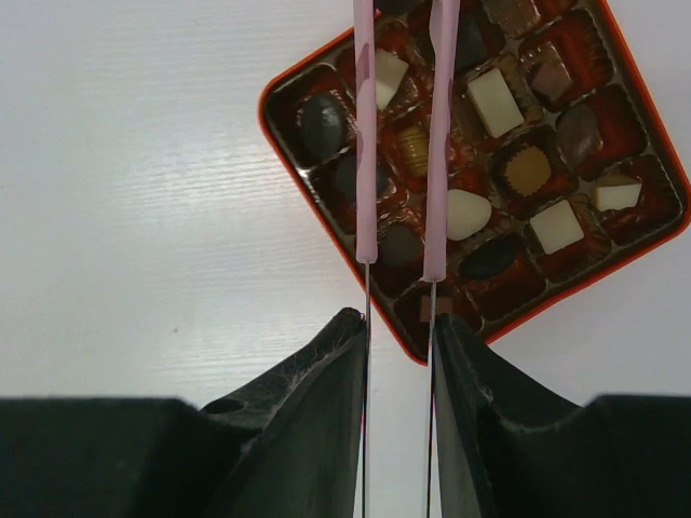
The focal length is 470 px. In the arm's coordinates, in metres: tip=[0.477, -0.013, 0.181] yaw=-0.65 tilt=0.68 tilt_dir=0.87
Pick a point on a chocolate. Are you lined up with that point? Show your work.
Chocolate: pixel (495, 100)
Spot straight below the gripper: (394, 242)
Error right in the image ≈ 0.059 m
Error up in the image ≈ 0.084 m
Image right, in the arm's axes = (cos(yaw), sin(yaw)) = (cos(-0.65), sin(-0.65)) = (0.796, -0.605)
Image up, in the arm's axes = (-sin(yaw), cos(yaw)) = (0.605, 0.796)
Move = error right * image right + error up * image up = 0.059 * (0.796, -0.605) + 0.084 * (0.605, 0.796) = (0.098, 0.031) m
Target = tip + move = (0.477, -0.013) + (0.098, 0.031) = (0.575, 0.018) m
Distance to move = sqrt(0.098^2 + 0.031^2) = 0.103 m
Lined up (within 0.02 m)? 0.103 >= 0.02, so no
